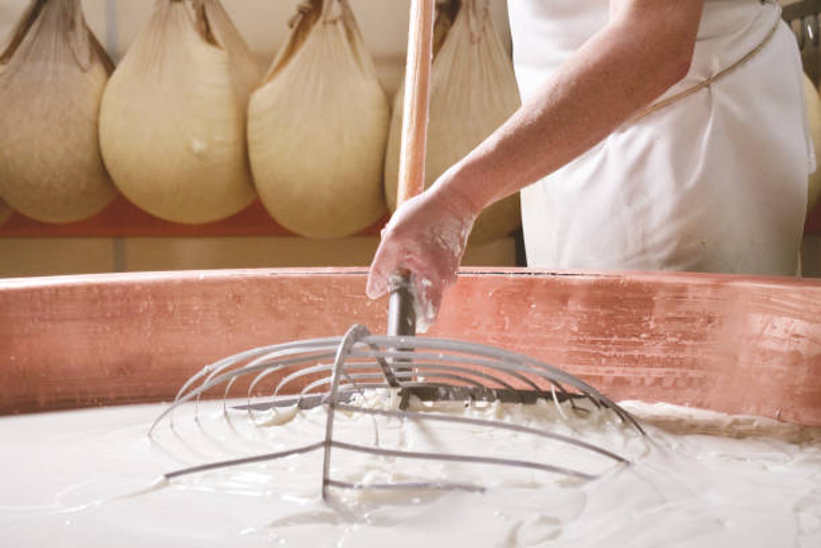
Give me the range from the camera to the apron strap. Report lengths in centimeters.
151 cm
